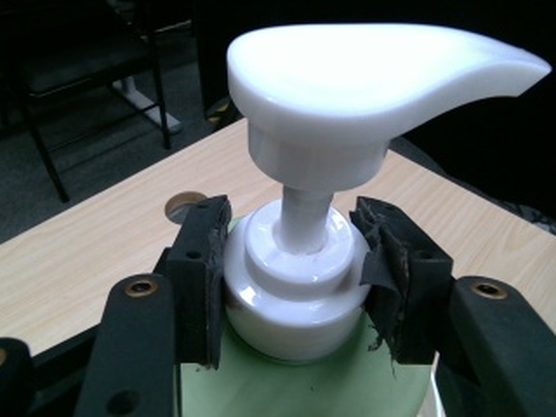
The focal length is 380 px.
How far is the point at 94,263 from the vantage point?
0.34m

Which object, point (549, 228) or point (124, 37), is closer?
point (124, 37)

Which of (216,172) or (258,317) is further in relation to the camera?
(216,172)

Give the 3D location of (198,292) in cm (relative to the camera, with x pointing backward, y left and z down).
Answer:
(-7.4, 1.6, 1.7)

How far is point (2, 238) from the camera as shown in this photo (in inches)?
43.97

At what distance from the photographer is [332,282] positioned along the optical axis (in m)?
0.08

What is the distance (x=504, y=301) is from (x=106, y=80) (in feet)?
4.01

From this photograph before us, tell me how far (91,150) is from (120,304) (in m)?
1.55

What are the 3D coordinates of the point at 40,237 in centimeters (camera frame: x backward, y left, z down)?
(-35.7, 23.2, 2.8)

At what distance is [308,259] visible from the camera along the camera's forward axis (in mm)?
83

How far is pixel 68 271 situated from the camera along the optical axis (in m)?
0.33

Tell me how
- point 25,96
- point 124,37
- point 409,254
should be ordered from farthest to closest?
point 124,37
point 25,96
point 409,254

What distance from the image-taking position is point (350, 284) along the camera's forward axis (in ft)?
0.29

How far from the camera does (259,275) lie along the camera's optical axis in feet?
0.27

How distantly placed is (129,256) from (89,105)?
1550 millimetres

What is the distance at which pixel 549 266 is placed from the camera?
0.38m

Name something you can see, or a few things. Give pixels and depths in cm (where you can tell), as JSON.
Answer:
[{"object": "pump bottle", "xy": [296, 294], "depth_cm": 8.2}, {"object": "white pump", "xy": [362, 82]}]

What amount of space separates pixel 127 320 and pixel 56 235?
35.7 cm
